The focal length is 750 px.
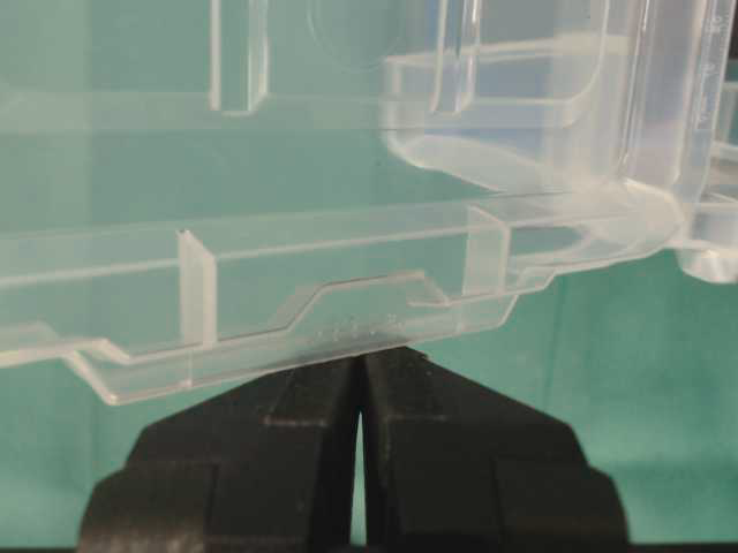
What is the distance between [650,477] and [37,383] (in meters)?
0.362

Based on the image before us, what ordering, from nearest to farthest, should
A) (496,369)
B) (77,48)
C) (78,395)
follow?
1. (77,48)
2. (78,395)
3. (496,369)

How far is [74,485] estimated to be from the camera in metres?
0.352

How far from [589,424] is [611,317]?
6.6 cm

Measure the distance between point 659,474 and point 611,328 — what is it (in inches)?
4.34

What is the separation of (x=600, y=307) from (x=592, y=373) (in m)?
0.040

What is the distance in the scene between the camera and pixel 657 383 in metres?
0.453

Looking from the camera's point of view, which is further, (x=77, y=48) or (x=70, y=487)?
(x=70, y=487)

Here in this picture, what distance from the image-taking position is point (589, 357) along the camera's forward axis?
0.433m

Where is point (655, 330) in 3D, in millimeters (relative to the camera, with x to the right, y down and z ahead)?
(172, 25, 443)

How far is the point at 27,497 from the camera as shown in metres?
0.346

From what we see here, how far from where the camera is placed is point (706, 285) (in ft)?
1.459

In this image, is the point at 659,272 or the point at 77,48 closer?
the point at 77,48

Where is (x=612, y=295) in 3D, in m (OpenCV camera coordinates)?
(0.142, 0.005, 0.427)

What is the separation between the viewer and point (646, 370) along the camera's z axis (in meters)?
0.448

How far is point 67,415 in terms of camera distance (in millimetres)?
344

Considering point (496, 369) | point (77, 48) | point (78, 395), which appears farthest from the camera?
point (496, 369)

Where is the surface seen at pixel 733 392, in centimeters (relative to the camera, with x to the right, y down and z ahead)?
(23.3, 6.6, 47.1)

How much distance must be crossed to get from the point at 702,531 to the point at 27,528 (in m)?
0.412

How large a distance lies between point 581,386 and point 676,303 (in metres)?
0.075

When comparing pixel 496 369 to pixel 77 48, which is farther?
pixel 496 369

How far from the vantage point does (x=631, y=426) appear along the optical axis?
455mm

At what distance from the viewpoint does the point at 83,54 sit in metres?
0.294
